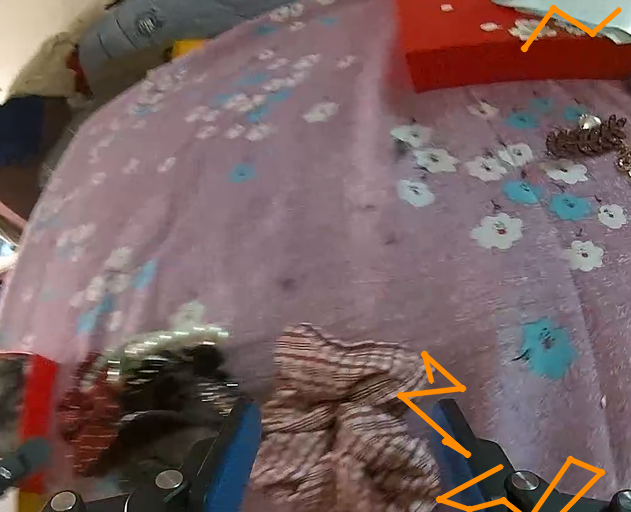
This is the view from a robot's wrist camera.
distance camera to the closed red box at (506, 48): 20.8 cm
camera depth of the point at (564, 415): 12.3 cm
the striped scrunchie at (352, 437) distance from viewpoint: 12.9 cm
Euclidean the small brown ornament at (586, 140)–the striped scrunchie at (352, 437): 20.7 cm
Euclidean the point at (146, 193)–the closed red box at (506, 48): 32.9 cm
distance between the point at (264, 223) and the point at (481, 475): 20.4 cm
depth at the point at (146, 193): 34.2 cm
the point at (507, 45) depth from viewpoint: 20.6 cm
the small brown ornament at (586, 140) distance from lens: 17.5 cm
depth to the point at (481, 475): 6.9 cm
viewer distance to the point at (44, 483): 22.4 cm
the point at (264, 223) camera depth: 24.7 cm
